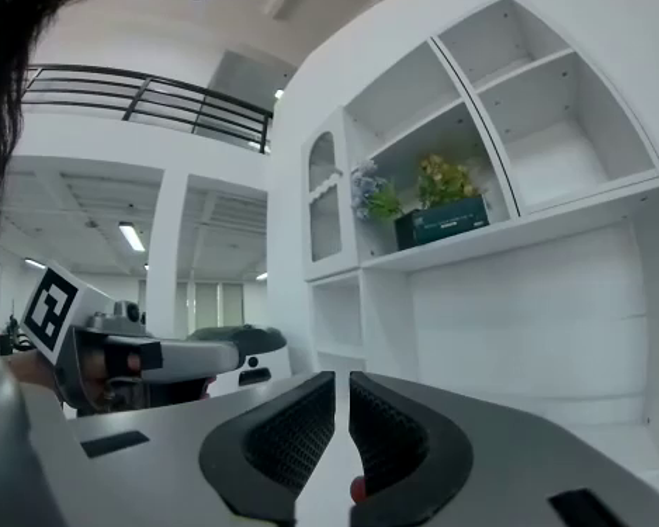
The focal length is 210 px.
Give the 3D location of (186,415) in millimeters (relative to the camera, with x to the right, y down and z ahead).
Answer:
(-51, 52, 57)

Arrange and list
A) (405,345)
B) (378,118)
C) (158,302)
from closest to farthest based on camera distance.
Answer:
(405,345)
(378,118)
(158,302)

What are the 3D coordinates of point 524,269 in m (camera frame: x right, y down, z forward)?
(0.511, 0.015, 0.425)

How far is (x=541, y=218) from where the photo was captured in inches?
9.98

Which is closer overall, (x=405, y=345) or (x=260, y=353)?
(x=405, y=345)

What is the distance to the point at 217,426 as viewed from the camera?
5.5cm

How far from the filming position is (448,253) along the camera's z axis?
480 mm

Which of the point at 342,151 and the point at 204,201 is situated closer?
the point at 342,151

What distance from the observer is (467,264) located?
0.560 meters

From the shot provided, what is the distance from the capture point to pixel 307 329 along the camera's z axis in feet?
4.151

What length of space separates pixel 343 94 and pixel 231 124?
68.19 inches

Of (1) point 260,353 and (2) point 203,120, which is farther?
(2) point 203,120

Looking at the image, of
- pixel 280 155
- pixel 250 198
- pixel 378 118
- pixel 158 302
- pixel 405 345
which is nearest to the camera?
pixel 405 345

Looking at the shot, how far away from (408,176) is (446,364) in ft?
2.118

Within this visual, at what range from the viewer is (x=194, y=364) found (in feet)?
0.439

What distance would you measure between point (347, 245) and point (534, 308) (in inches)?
21.73

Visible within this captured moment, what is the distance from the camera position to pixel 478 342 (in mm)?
509

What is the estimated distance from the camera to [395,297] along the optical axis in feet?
2.167

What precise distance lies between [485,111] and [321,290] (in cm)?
75.3

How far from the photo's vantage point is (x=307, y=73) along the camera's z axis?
171.0 cm

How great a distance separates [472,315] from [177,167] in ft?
7.540

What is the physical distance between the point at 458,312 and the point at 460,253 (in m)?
0.203

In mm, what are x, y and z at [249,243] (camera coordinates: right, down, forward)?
(-1445, -353, 3722)
